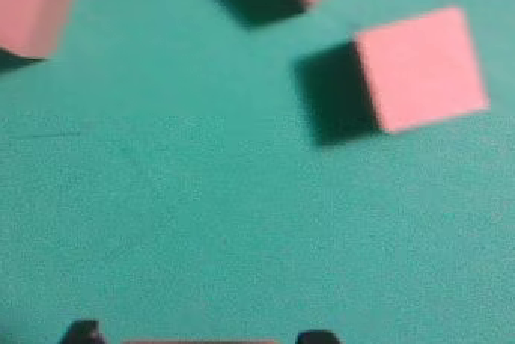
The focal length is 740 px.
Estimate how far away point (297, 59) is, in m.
0.247
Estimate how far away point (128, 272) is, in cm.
26.1
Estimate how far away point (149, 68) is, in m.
0.254
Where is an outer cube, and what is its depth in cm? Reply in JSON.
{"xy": [420, 68], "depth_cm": 22.2}
